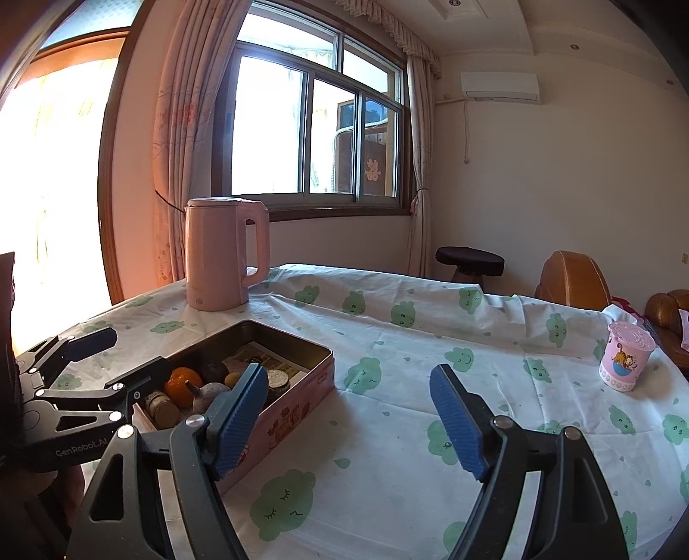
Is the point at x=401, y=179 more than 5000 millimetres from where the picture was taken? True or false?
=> False.
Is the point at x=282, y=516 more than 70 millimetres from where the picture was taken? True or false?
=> True.
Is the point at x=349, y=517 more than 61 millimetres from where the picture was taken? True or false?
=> True.
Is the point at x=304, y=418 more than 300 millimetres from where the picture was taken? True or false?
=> False.
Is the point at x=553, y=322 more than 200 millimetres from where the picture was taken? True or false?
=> True.
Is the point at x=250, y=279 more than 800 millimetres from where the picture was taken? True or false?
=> False.
